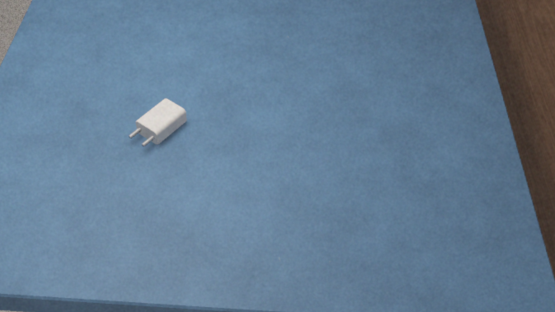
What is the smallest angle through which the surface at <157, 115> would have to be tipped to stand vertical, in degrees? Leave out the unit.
90
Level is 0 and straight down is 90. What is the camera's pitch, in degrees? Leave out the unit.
48
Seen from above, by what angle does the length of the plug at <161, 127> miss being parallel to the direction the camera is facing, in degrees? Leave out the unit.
33
